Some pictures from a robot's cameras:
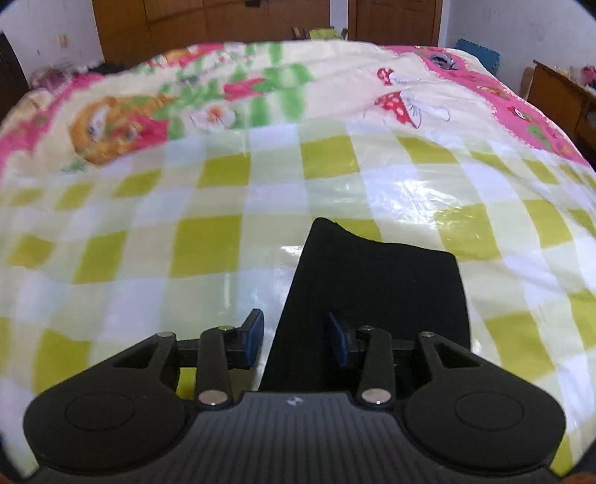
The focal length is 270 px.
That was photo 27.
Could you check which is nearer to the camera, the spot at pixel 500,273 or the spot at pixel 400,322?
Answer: spot at pixel 400,322
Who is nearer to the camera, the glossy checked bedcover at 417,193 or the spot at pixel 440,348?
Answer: spot at pixel 440,348
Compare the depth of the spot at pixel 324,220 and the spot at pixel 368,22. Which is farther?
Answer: spot at pixel 368,22
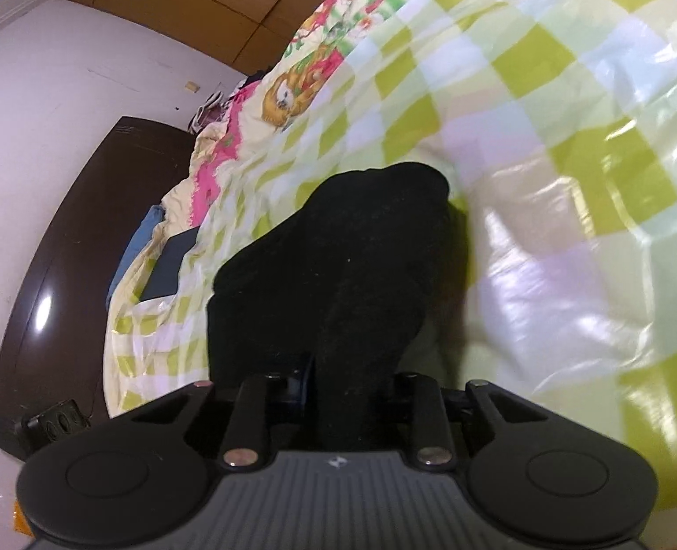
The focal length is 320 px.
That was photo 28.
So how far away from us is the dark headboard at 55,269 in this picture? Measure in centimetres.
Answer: 87.3
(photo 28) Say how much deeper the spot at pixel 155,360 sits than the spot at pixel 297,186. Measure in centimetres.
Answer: 26.2
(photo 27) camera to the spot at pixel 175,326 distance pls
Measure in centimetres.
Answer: 17.8
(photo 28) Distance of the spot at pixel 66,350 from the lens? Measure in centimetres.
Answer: 79.9
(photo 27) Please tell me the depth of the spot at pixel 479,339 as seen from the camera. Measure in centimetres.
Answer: 15.6
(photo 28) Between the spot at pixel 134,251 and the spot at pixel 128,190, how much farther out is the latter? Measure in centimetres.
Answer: 23.9
